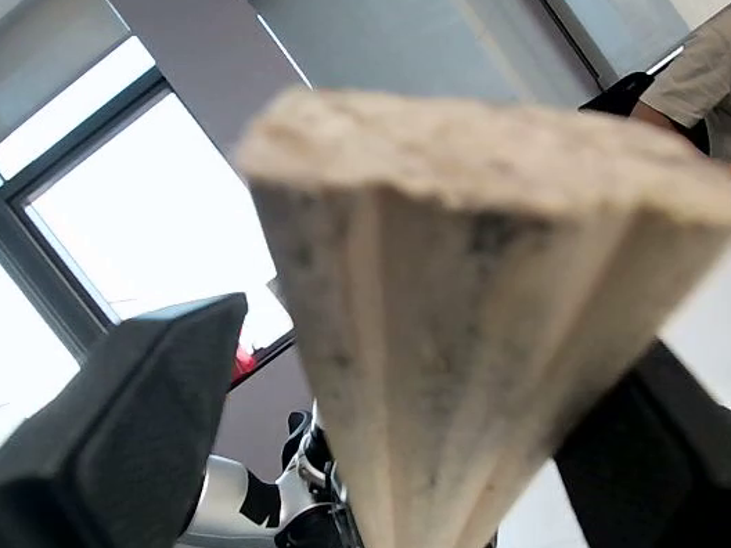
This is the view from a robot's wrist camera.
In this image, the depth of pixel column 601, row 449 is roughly 2.5 inches.
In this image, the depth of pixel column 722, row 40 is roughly 35.7 inches.
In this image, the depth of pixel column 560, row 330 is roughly 2.1 inches.
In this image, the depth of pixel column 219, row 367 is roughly 3.2 inches.
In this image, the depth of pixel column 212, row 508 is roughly 14.6 inches.
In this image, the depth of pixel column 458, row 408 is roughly 2.5 inches.
